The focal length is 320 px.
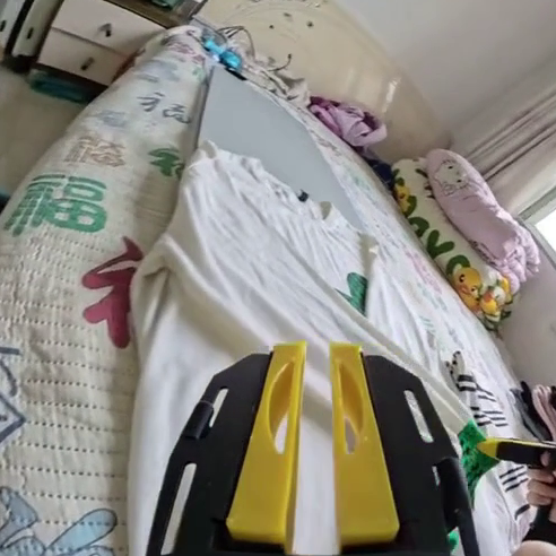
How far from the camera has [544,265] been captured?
1509 millimetres

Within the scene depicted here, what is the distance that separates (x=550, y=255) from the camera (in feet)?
5.092

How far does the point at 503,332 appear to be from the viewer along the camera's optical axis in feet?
5.283

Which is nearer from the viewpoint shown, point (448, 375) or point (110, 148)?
point (110, 148)

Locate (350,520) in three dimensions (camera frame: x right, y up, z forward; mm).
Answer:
(14, -50, 52)

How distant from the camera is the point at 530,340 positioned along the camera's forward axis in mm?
1462

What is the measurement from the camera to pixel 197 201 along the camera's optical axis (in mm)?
371

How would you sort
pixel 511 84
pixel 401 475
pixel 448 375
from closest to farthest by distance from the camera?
1. pixel 401 475
2. pixel 448 375
3. pixel 511 84

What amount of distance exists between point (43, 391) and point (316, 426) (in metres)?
0.218

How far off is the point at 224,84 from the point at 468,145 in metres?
2.056

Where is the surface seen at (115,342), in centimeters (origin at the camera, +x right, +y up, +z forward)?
(-11.9, -4.2, 21.3)

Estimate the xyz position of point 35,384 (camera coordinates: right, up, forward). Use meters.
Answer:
(-0.153, -0.057, 0.158)

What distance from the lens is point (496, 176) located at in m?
1.862

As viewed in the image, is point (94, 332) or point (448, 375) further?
point (448, 375)

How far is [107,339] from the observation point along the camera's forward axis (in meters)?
0.210

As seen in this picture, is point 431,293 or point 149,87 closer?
point 149,87

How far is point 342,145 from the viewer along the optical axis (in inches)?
66.67

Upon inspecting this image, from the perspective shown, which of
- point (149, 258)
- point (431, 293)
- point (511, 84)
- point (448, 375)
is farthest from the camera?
point (511, 84)

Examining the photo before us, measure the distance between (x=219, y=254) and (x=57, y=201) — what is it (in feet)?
0.577

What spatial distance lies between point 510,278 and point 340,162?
39.33 inches

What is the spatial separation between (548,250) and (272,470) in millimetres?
2341

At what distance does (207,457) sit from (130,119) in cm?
55.5

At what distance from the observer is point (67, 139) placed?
364 mm
